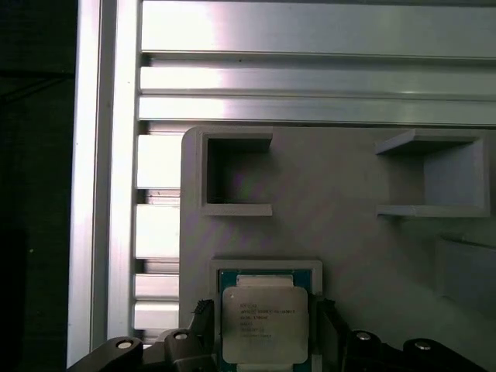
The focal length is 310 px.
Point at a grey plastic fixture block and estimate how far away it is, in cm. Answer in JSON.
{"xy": [452, 154], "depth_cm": 14.5}
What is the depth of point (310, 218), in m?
0.169
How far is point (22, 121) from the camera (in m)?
1.024
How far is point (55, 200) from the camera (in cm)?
101.5
